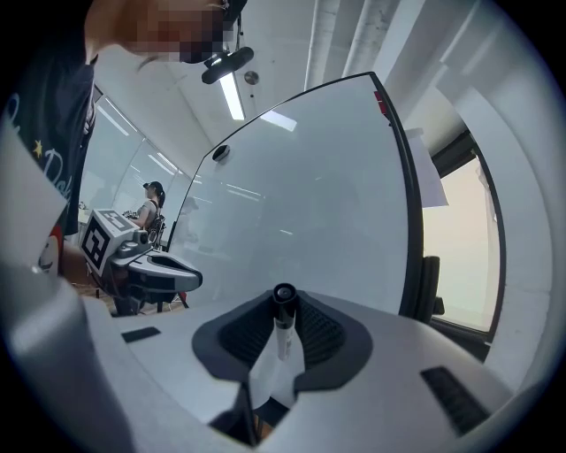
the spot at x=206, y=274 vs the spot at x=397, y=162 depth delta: 22 cm
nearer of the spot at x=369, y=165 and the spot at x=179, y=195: The spot at x=369, y=165
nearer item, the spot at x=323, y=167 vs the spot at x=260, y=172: The spot at x=323, y=167
